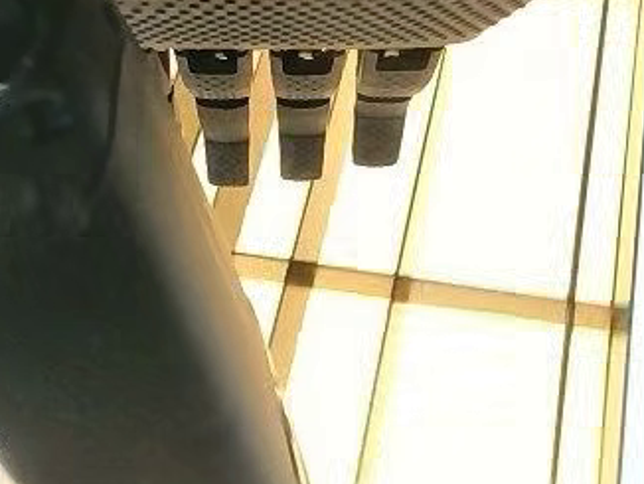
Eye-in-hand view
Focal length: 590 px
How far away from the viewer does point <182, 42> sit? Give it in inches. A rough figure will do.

About 4 inches.

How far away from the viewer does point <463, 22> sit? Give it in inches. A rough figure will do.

About 3 inches.

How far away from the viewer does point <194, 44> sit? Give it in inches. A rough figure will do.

About 4 inches.

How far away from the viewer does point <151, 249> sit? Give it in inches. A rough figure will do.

About 2 inches.

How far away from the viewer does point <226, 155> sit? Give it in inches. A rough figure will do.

About 7 inches.

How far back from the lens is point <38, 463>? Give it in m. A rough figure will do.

About 0.06 meters.

